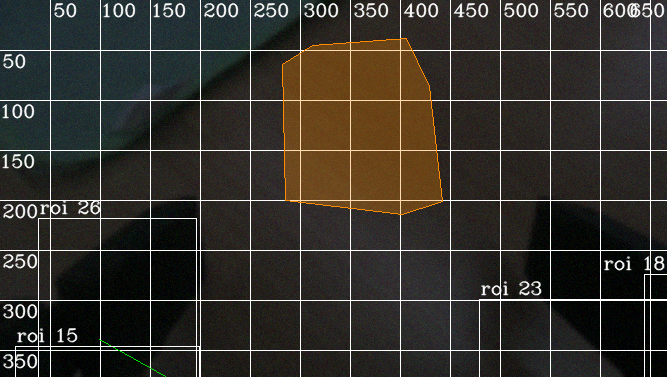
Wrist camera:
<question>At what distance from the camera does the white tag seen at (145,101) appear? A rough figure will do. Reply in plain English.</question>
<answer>Its depth is about 12 cm.</answer>
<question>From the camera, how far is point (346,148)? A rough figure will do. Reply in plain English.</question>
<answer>It's 13 cm away.</answer>
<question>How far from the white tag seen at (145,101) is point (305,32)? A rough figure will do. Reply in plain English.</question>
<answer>My estimate is 8 cm.</answer>
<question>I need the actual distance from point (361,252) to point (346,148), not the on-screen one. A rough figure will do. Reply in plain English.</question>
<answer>~4 cm</answer>
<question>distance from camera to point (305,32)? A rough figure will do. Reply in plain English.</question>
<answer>Estimated at 16 cm.</answer>
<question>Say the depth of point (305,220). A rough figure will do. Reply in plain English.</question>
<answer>That's 12 cm.</answer>
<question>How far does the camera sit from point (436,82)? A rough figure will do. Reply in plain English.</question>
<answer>Maybe 14 cm.</answer>
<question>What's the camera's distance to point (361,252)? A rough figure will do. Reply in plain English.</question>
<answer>That's 11 cm.</answer>
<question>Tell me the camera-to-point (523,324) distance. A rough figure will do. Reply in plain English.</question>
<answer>Somewhere near 10 cm.</answer>
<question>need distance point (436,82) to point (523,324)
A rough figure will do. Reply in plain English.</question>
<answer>The distance is about 9 cm.</answer>
